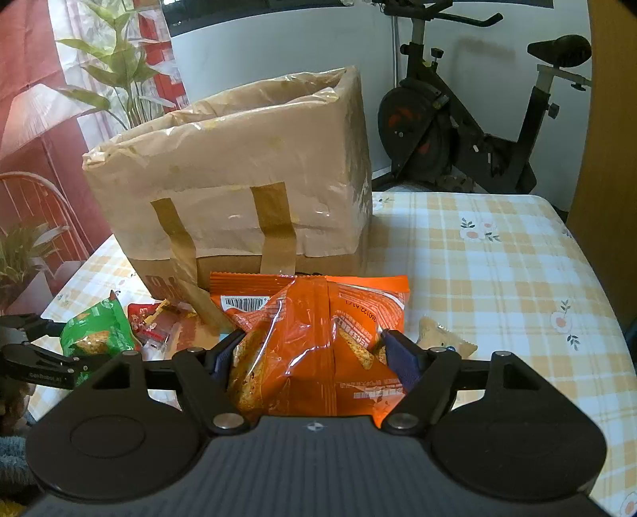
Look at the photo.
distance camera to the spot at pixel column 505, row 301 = 0.264 metres
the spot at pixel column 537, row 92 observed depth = 0.602 metres
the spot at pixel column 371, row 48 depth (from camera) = 1.199 metres
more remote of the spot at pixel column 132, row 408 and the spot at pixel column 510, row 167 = The spot at pixel column 510, row 167
